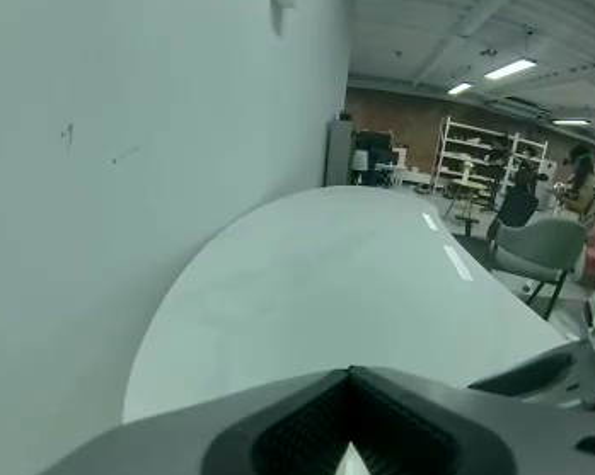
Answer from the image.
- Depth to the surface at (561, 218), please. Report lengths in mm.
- The camera is 804 mm from the surface at (561, 218).
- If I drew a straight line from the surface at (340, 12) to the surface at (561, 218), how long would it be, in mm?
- I'd say 1714 mm.
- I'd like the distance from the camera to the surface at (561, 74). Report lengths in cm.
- Roughly 237.7 cm.
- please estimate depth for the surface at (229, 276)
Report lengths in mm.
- I'd say 392 mm.
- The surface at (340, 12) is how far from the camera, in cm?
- 131.3 cm or so.
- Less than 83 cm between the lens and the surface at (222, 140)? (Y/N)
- Y
